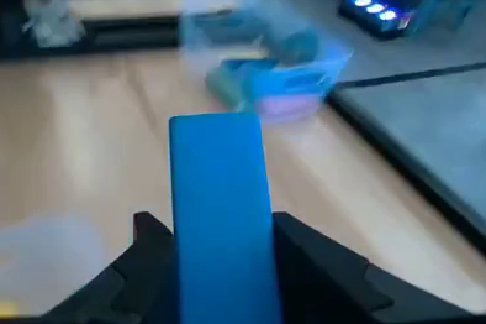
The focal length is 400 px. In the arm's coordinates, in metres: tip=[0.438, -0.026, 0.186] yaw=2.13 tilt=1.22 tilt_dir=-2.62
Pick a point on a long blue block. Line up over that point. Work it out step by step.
Long blue block: pixel (217, 215)
Spot straight below the gripper: (225, 236)
Error right in the picture ≈ -0.005 m
Error up in the picture ≈ -0.006 m (as if seen from straight overhead; perspective puts the point's pixel above the landing spot)
Picture right, in the arm's axes = (cos(yaw), sin(yaw)) = (cos(2.13), sin(2.13)) = (-0.531, 0.848)
Picture up, in the arm's axes = (-sin(yaw), cos(yaw)) = (-0.848, -0.531)
Move = error right * picture right + error up * picture up = -0.005 * (-0.531, 0.848) + (-0.006) * (-0.848, -0.531) = (0.008, -0.001) m
Target = tip + move = (0.438, -0.026) + (0.008, -0.001) = (0.446, -0.027) m
Length of the move = sqrt(0.008^2 + (-0.001)^2) = 0.008 m
Lined up before the move (within 0.02 m)? 0.008 < 0.02, so yes
